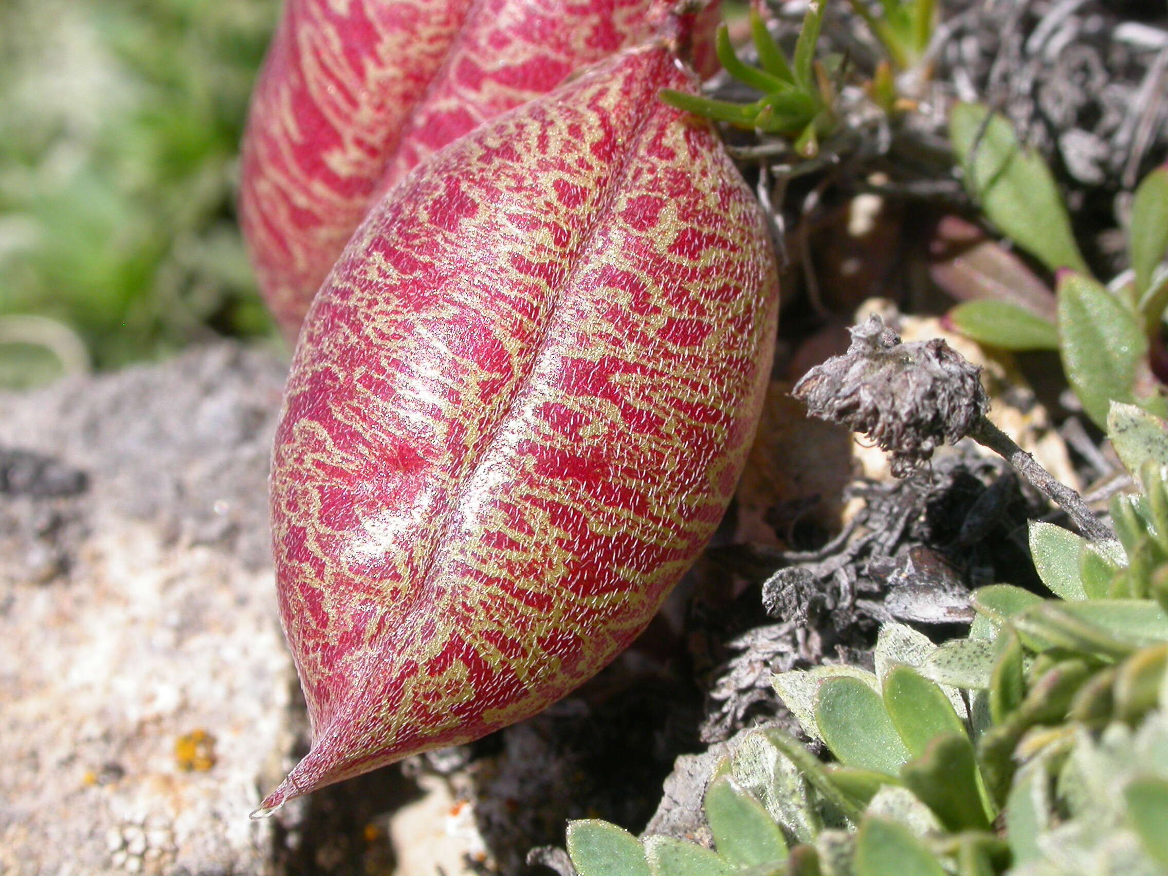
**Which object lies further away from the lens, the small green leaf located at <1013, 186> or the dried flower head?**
The small green leaf

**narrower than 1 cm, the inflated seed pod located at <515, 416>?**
No

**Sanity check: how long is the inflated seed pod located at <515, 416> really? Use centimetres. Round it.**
4 cm

